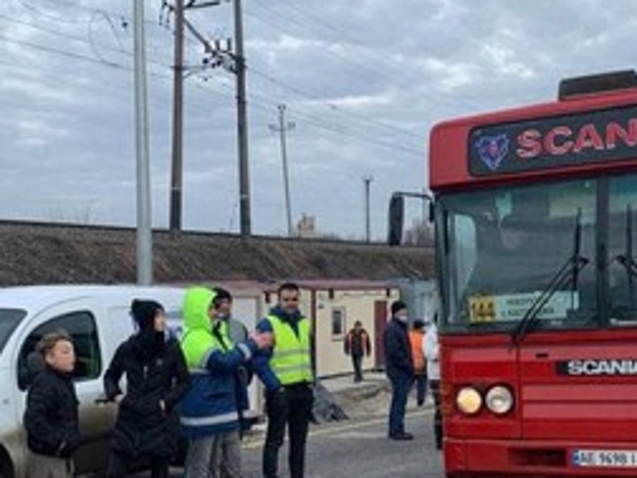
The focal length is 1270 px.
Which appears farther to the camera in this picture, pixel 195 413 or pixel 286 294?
pixel 286 294

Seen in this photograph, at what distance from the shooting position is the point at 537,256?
8.41 m

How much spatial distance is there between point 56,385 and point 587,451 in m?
3.34

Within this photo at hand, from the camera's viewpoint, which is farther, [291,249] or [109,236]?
[291,249]

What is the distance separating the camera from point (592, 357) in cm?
805

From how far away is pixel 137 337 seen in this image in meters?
8.28

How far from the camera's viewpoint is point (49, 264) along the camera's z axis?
36.5 m

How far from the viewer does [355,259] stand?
5622 centimetres

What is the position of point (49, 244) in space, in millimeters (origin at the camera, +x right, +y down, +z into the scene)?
(-8043, 143, 38277)

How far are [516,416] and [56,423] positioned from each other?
2969 mm

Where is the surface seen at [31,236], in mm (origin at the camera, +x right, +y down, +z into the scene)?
(-8516, -83, 38031)

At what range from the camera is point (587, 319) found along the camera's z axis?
26.6 ft

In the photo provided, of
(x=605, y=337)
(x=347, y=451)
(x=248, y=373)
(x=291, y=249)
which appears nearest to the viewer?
(x=605, y=337)

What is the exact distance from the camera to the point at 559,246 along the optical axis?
8.34 meters

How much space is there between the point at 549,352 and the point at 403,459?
5237 mm

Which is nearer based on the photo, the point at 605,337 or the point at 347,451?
the point at 605,337

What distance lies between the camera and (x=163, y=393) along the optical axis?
831 cm

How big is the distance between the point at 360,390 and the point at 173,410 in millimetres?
17546

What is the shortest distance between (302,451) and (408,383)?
5.10 m

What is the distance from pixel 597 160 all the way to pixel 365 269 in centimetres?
4803

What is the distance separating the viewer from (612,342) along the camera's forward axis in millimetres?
8000

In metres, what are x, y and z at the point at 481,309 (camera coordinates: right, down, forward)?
(1.10, 0.48, 8.59)

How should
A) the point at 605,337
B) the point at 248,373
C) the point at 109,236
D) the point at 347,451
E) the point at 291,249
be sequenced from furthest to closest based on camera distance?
the point at 291,249
the point at 109,236
the point at 347,451
the point at 248,373
the point at 605,337
